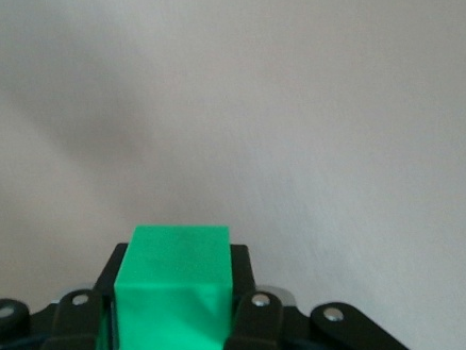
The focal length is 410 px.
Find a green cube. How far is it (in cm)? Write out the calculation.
Location: (175, 298)
Endpoints: (116, 302), (231, 302)
Span in pixels = 231 − 116 = 115 px
True span ≈ 3.3 cm
Distance from the camera = focal length × true span ÷ span in pixels = 410 × 3.3 ÷ 115 = 11.8 cm
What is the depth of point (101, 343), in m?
0.103
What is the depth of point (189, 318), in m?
0.120
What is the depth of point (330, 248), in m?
0.256
